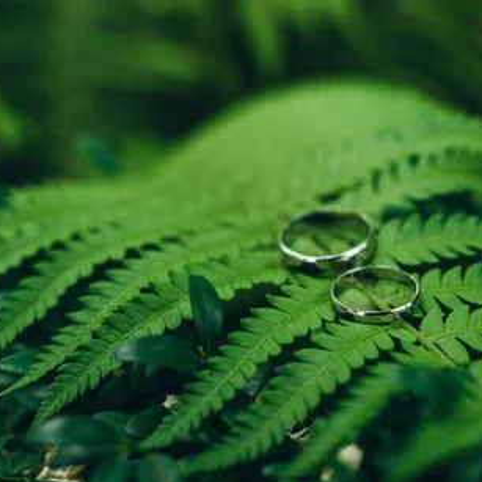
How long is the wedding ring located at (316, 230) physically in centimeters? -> around 2.3 cm
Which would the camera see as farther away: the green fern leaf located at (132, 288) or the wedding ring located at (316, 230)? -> the wedding ring
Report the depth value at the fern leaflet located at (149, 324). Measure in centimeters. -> around 21.8 cm
